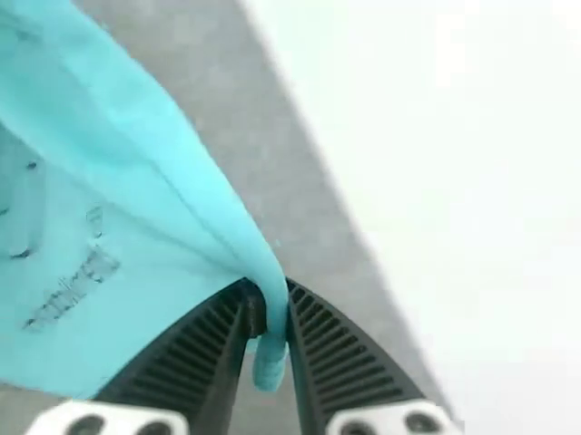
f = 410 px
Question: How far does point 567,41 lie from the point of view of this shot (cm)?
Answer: ~30.7 cm.

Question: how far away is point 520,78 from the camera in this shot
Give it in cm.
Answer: ~33.5 cm.

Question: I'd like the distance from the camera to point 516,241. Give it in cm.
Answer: ~39.8 cm.

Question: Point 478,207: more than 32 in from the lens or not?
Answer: No.

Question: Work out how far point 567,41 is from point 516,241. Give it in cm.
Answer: ~18.1 cm.

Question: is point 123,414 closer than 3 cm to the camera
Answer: No.

